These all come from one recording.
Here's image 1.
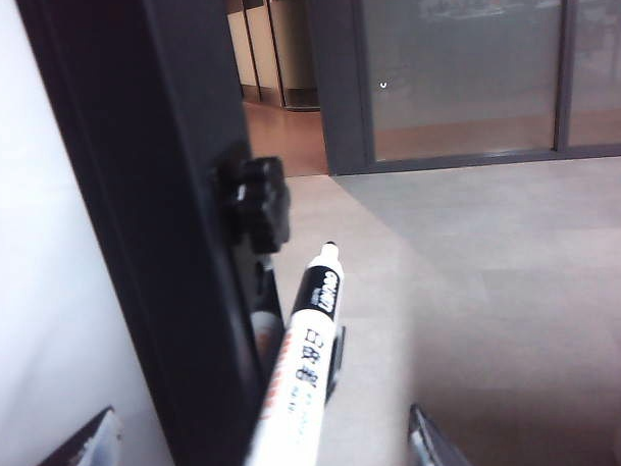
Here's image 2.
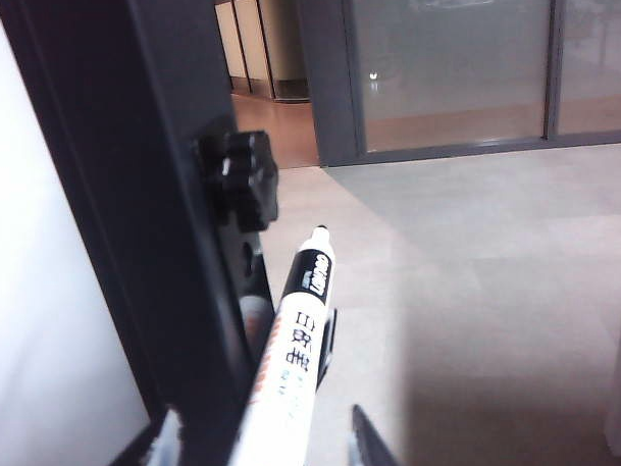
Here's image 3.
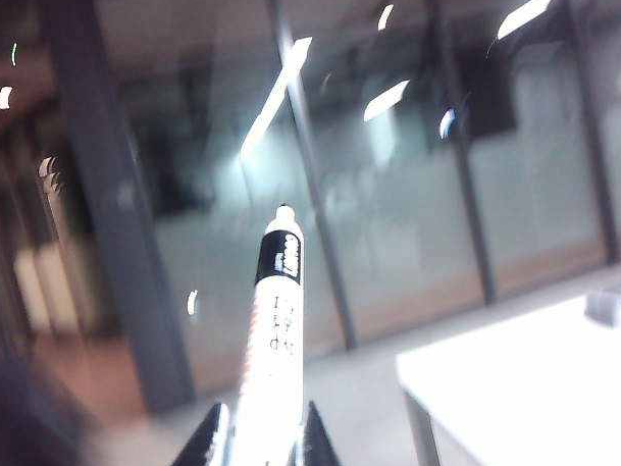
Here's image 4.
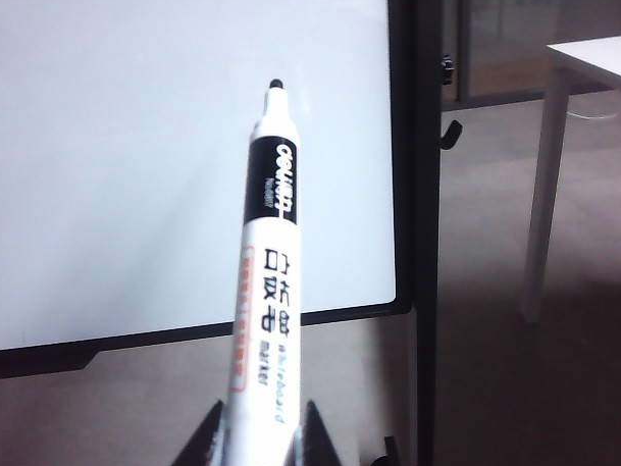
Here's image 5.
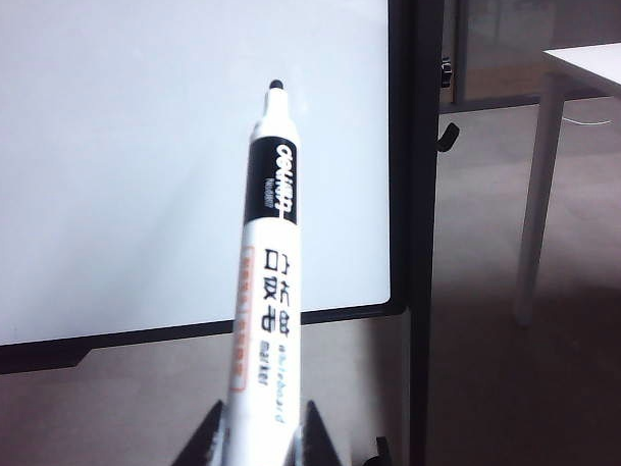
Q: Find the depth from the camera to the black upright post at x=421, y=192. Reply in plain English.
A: Estimated at 0.402 m.
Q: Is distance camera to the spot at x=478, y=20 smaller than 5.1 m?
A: yes
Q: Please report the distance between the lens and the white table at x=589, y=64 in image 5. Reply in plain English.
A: Around 0.852 m.
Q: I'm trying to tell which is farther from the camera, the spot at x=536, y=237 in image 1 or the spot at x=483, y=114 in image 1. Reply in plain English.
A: The spot at x=483, y=114 in image 1 lies farther out.
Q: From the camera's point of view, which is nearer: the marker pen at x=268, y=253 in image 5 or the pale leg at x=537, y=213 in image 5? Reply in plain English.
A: The closer one is the marker pen.
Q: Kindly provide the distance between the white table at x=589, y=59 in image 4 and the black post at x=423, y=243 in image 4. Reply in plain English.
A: Best guess: 0.659 m.
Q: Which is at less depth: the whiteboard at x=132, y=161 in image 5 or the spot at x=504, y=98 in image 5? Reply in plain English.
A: It's the whiteboard at x=132, y=161 in image 5.
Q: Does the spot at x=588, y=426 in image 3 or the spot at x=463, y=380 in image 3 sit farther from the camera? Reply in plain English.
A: The spot at x=463, y=380 in image 3 is more distant.
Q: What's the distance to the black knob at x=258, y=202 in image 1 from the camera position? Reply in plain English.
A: The black knob at x=258, y=202 in image 1 sits about 0.106 m away.
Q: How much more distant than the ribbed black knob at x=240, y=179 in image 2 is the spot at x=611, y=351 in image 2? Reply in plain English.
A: It's 1.165 m farther away.
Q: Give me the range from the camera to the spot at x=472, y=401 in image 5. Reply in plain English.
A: The spot at x=472, y=401 in image 5 sits about 1.193 m away.
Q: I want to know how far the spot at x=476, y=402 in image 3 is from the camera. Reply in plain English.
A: It's 0.872 m away.
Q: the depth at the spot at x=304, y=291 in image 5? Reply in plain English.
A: Estimated at 0.461 m.
